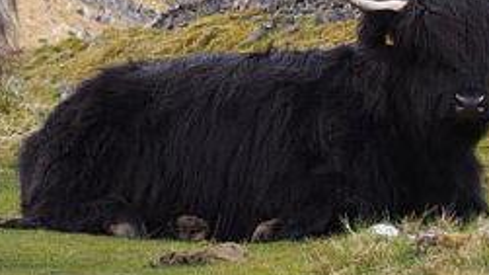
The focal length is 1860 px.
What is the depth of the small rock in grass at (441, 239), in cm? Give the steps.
Edges: (413, 240), (468, 237)
True span ~ 28.2 cm
Apparent span = sqrt((468 - 413)**2 + (240 - 237)**2) = 55 px
Distance from the camera = focal length * true span / apparent span = 1860 * 28.2 / 55 = 953.7 cm
